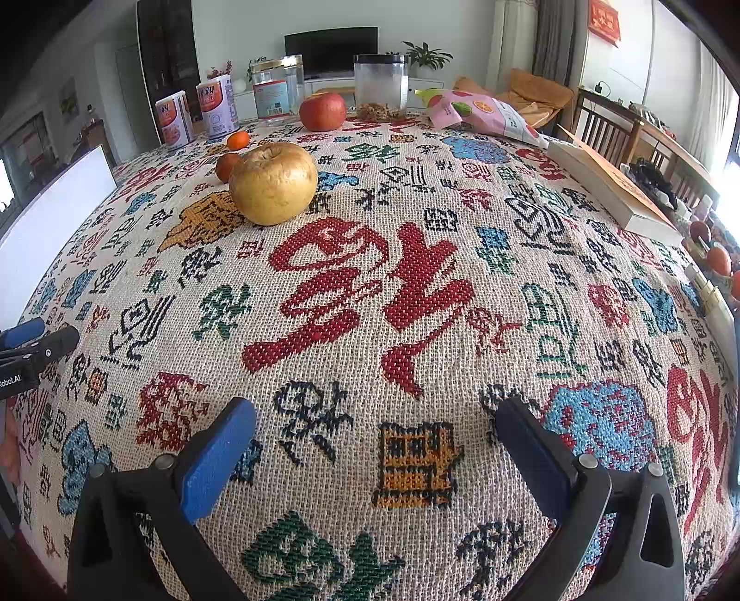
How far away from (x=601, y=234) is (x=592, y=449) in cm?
20.6

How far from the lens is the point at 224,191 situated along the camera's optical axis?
0.772 feet

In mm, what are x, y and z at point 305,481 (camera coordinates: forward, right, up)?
(94, -26, -63)

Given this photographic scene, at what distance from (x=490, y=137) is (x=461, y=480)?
0.442m

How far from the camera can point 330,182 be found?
0.228 metres

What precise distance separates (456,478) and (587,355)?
0.330 ft

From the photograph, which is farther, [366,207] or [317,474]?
[366,207]

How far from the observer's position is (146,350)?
0.422 ft

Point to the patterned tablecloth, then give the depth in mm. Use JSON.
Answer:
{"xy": [463, 324], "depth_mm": 138}

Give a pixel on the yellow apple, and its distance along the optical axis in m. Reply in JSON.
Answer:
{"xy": [273, 184], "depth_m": 0.157}

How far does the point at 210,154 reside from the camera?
329 mm

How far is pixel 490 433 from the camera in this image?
105 millimetres

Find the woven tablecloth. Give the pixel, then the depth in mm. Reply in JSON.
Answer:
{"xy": [370, 296], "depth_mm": 150}

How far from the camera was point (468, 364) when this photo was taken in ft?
0.408

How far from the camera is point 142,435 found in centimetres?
9.7

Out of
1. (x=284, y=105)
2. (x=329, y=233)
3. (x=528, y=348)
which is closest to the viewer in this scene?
(x=528, y=348)

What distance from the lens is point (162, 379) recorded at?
0.117 meters

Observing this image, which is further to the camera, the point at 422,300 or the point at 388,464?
the point at 422,300

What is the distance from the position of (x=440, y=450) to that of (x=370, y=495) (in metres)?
0.033

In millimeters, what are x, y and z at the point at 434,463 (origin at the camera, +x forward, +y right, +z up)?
(99, 23, -57)
